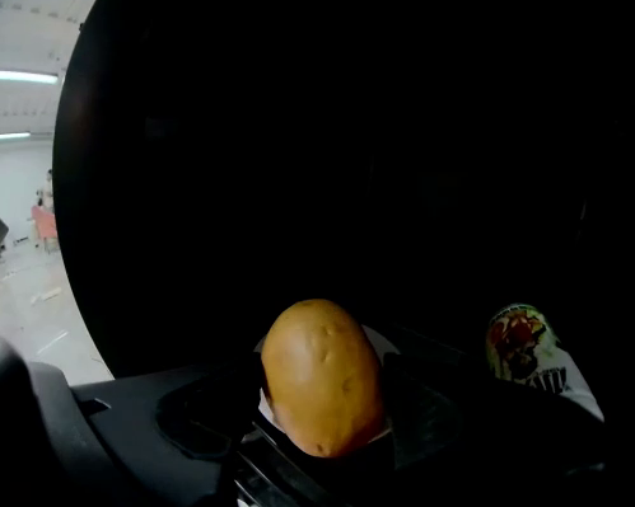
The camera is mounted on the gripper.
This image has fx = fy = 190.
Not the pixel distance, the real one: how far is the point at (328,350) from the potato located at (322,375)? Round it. 0.01 m
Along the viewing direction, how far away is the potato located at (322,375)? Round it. 0.07 m
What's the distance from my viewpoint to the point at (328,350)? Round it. 0.08 m
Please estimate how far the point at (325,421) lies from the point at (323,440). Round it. 0.01 m
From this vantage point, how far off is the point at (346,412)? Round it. 0.06 m
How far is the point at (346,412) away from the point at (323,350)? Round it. 0.03 m
